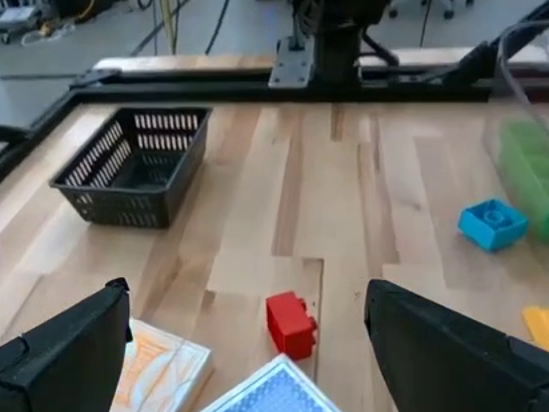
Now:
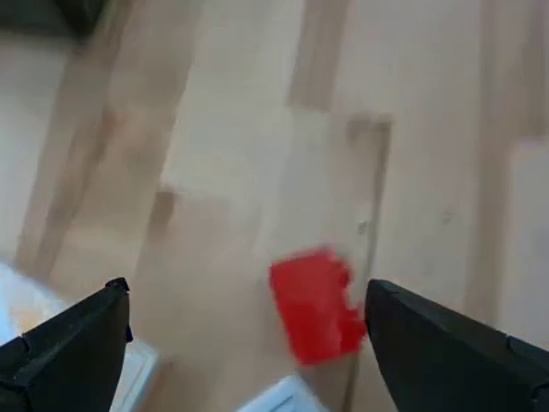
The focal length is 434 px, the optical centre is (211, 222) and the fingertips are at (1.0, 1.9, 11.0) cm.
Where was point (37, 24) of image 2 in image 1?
[143, 221]
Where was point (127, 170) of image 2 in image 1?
[188, 282]
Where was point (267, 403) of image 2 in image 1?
[270, 365]
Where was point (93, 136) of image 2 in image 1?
[170, 269]
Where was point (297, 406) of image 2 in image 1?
[286, 366]
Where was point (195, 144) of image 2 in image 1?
[224, 271]
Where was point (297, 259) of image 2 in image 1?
[279, 296]
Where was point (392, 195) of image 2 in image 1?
[327, 289]
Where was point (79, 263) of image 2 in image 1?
[162, 324]
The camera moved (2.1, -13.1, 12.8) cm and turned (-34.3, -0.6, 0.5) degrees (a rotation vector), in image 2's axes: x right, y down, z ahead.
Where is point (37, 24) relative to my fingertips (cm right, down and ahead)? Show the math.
Same point in image 1: (143, 221)
Lens distortion: small
With the camera's turn undone = (143, 221) rotated by (34.3, 0.6, -0.5) degrees = (133, -74)
Parallax in y = -74 - 24 = -98 px
Pixels from centre = -74 - 222 = -296 px
Depth = (focal length * move down - pixels from centre * move ahead) / parallax = (434 * (-13.1) - (-296) * 12.8) / (-98) = (-5685.4 - (-3788.8)) / (-98) = -1896.6 / (-98) = 19.4 cm
Right of the camera: about -7.9 cm
Down from the camera: about -9.0 cm
From the fingertips = (right, down, depth) - fingertips = (-7.9, -9.0, 19.4) - (1.0, 1.9, 11.0) = (-8.9, -10.9, 8.4) cm
Between the fingers? no
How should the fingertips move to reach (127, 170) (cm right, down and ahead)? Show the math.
Same point in image 1: (188, 282)
Lens distortion: small
With the camera's turn undone = (188, 282) rotated by (34.3, 0.6, -0.5) degrees = (190, 7)
Parallax in y = 7 - 170 = -163 px
Pixels from centre = 7 - 222 = -215 px
Depth = (focal length * move down - pixels from centre * move ahead) / parallax = (434 * (-13.1) - (-215) * 12.8) / (-163) = (-5685.4 - (-2752)) / (-163) = -2933.4 / (-163) = 18.0 cm
Right of the camera = (x - centre x) * depth / focal length = (127 - 211) * 18.0 / 434 = -3.5 cm
Down from the camera = (y - centre y) * depth / focal length = (170 - 222) * 18.0 / 434 = -2.2 cm
From the fingertips = (right, down, depth) - fingertips = (-3.5, -2.2, 18.0) - (1.0, 1.9, 11.0) = (-4.5, -4.1, 7.0) cm
Between the fingers? no
